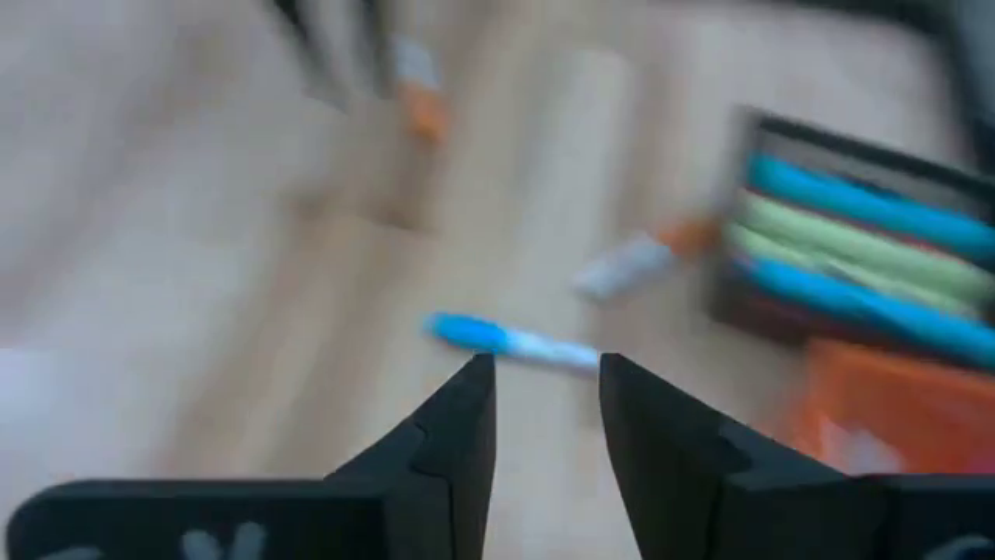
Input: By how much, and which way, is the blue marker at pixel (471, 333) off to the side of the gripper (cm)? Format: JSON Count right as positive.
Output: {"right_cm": -2.4}
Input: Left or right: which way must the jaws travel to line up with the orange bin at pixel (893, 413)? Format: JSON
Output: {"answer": "right"}
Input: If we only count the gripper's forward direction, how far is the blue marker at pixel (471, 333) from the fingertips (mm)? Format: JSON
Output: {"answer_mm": 120}
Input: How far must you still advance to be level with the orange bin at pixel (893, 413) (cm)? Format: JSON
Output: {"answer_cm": 8.7}
